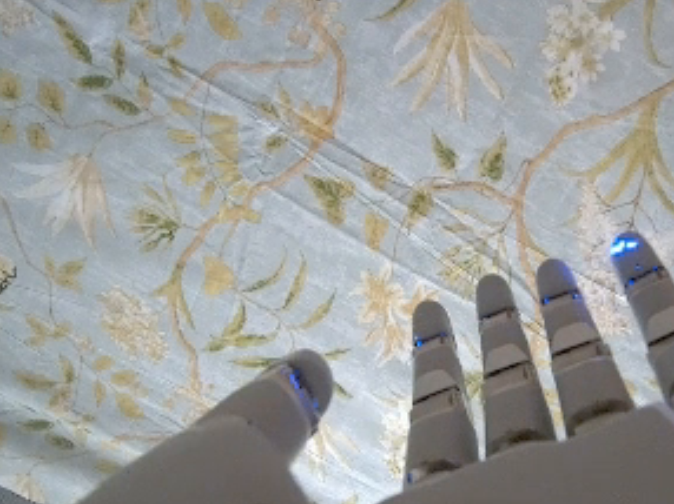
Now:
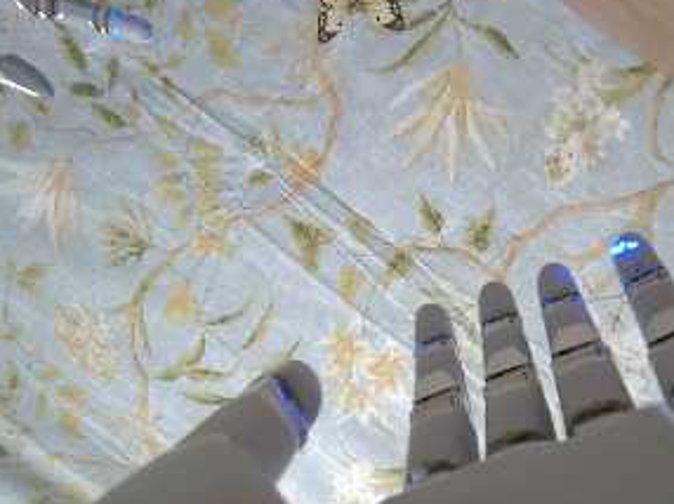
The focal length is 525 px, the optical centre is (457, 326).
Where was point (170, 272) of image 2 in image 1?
[203, 247]
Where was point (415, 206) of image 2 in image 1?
[429, 146]
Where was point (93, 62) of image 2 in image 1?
[98, 53]
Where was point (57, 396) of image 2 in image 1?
[113, 383]
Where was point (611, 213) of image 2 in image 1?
[615, 123]
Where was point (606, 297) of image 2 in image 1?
[617, 207]
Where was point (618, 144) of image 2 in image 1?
[616, 55]
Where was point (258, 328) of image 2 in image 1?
[293, 288]
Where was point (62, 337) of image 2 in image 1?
[109, 326]
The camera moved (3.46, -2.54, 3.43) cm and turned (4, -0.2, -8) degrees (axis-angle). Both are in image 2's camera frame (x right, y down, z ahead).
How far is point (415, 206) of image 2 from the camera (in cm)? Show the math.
In image 1: (429, 146)
Lens distortion: small, but non-square pixels can throw off triangulation
Estimated depth: about 50.9 cm
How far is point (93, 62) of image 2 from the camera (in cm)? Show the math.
In image 1: (98, 53)
Lens distortion: small, but non-square pixels can throw off triangulation
Estimated depth: about 52.5 cm
